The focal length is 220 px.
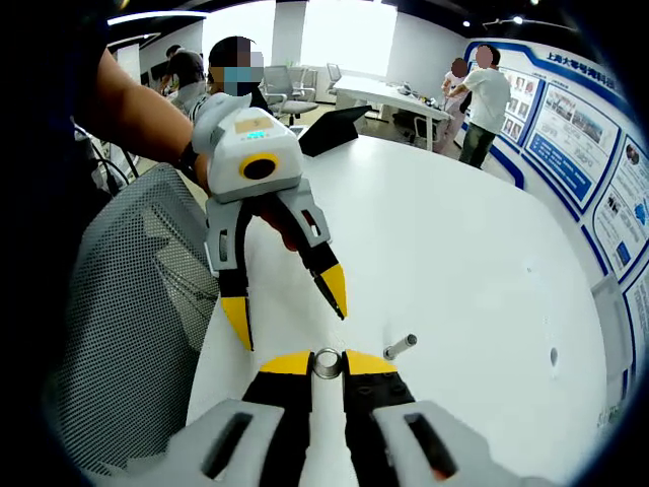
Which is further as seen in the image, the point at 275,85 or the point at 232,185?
the point at 275,85

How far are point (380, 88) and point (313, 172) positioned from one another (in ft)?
7.67

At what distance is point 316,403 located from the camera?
0.18 metres

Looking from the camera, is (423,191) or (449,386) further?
(423,191)

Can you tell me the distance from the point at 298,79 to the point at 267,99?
151.6 cm

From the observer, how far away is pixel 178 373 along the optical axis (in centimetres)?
17.7

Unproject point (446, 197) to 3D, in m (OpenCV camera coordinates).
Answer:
(0.280, -0.126, 0.443)

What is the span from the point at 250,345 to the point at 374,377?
4.61 inches

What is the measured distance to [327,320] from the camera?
240mm

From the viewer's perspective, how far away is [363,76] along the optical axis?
299.2cm

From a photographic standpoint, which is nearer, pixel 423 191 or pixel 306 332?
pixel 306 332

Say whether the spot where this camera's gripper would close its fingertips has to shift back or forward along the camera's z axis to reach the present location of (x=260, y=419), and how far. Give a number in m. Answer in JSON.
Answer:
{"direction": "back", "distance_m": 0.079}

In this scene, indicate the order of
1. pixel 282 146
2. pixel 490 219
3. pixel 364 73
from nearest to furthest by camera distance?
pixel 282 146 < pixel 490 219 < pixel 364 73

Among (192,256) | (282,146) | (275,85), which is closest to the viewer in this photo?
(282,146)

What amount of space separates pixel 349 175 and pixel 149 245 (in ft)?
1.30

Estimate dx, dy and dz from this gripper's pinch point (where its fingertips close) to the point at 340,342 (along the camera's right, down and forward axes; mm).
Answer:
(9, 41, 98)

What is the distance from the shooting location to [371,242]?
324mm

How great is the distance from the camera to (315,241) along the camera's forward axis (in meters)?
0.18

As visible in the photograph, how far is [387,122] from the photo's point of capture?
9.999ft

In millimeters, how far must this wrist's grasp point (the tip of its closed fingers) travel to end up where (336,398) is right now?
107

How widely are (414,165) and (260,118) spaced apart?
51.0cm

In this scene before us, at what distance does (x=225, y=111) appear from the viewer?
0.12m

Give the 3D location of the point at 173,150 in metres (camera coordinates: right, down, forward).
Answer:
(-0.191, -0.123, 0.192)

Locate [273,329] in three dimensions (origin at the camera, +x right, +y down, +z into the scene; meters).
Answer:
(-0.063, 0.089, 0.226)

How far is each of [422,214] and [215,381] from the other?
42.6cm

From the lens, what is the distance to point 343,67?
9.568ft

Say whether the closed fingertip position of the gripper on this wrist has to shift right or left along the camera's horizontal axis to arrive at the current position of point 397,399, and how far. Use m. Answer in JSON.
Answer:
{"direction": "right", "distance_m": 0.020}
